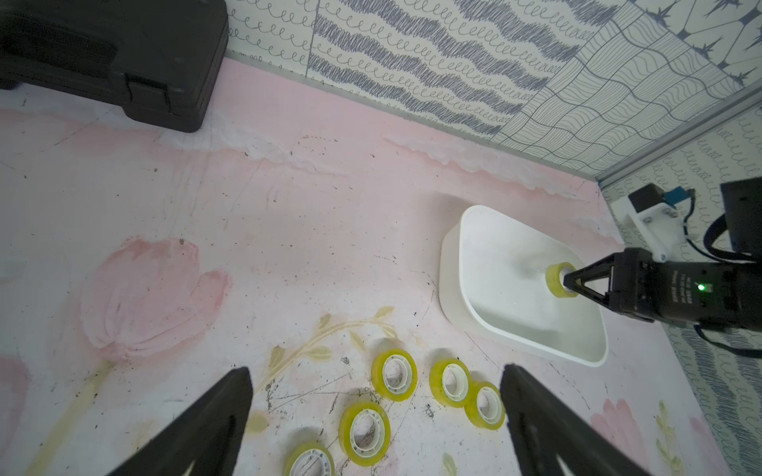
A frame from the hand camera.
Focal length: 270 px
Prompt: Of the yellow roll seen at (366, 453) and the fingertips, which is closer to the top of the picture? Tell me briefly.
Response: The fingertips are nearer the top of the picture than the yellow roll seen at (366, 453).

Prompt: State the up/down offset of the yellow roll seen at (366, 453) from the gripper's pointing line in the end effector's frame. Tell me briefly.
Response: Should be 7.9 inches down.

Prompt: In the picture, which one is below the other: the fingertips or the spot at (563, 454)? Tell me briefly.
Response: In the picture, the spot at (563, 454) is below the fingertips.

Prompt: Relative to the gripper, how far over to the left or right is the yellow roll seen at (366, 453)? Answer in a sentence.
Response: It comes to 0.4 inches left.

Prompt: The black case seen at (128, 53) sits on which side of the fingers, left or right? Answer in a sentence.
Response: The answer is left.

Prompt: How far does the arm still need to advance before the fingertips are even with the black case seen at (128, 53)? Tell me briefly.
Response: Approx. 9.9 inches.

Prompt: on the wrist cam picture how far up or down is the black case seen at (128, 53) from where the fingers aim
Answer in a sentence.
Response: Moving 4.6 inches up aligns it.

